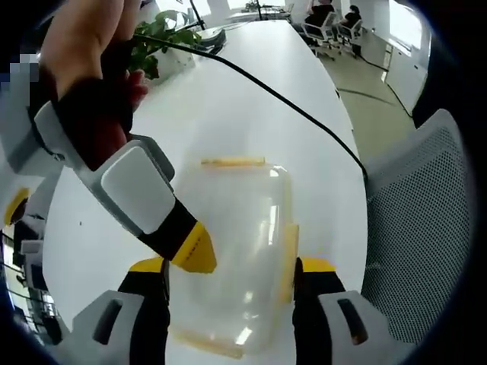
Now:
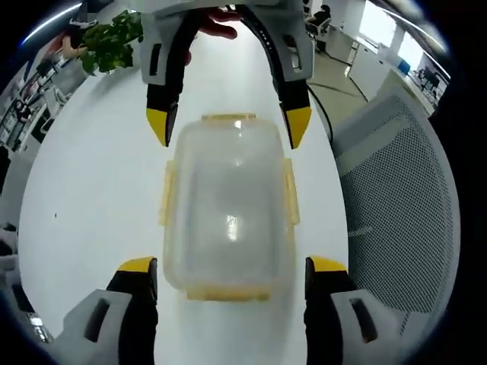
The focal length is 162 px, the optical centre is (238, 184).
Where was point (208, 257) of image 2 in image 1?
[202, 290]
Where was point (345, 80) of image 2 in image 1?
[383, 88]
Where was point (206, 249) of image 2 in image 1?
[201, 282]
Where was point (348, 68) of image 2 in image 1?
[384, 73]
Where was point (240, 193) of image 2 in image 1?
[242, 234]
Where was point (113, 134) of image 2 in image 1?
hidden
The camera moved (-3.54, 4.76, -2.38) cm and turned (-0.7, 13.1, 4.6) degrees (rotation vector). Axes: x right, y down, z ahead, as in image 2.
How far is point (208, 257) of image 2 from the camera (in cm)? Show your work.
In image 1: (202, 290)
Lens distortion: too large to triangulate
Depth ≈ 17.9 cm
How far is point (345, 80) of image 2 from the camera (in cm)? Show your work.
In image 1: (383, 88)
Lens distortion: too large to triangulate
Depth ≈ 170.2 cm
